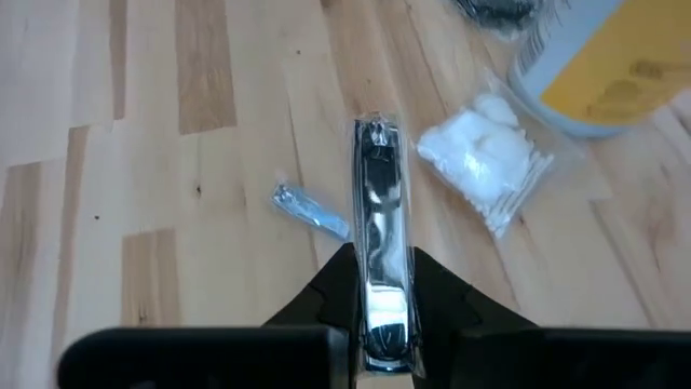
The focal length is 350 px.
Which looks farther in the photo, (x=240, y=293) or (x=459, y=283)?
(x=240, y=293)

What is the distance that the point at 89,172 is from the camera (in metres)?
0.265

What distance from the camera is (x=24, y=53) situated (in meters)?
0.305

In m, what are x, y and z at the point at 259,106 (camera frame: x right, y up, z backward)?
(-0.071, 0.072, -0.283)

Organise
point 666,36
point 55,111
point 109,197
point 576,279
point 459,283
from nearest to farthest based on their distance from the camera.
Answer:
point 459,283, point 666,36, point 576,279, point 109,197, point 55,111

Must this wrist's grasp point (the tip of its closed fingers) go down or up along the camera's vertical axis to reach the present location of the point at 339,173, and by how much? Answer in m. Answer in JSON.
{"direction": "up", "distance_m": 0.035}

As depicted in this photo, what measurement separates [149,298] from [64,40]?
0.824 ft

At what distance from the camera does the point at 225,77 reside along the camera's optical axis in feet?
0.964

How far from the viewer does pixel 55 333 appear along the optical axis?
0.225 m

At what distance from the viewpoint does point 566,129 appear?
26.1 centimetres

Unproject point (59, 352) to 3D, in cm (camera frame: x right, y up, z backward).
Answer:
(-18.3, -10.0, -22.2)

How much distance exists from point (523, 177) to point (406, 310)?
19.6 cm

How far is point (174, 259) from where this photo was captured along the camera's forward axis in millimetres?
241

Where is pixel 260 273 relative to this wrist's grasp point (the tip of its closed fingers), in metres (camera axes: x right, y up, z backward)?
(-0.069, -0.034, -0.128)

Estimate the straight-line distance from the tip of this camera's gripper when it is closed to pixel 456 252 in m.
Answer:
0.148

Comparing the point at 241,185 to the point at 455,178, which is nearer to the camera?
the point at 455,178

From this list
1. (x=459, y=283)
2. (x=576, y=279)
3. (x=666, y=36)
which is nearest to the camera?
(x=459, y=283)

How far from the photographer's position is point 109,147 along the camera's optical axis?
0.272 meters

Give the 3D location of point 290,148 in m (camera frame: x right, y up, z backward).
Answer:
(-0.043, 0.037, -0.270)

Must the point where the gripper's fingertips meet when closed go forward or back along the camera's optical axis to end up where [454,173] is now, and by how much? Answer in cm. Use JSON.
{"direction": "forward", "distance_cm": 12.9}

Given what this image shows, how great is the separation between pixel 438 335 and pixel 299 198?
19.3 centimetres

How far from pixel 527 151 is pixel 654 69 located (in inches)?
3.10

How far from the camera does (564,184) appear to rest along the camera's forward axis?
10.11 inches

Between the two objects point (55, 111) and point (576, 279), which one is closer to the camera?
point (576, 279)

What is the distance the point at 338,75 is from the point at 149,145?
16.1 cm

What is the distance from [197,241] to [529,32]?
0.924 ft

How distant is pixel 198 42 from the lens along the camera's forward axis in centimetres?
30.7
